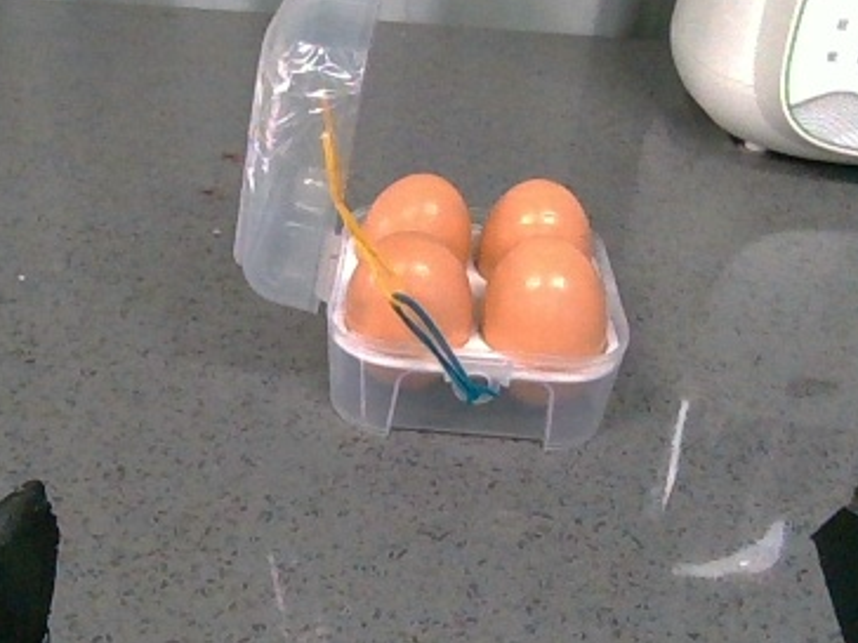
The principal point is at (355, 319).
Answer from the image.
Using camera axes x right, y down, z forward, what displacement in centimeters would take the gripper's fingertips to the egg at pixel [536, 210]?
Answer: (5.6, -6.1, 23.5)
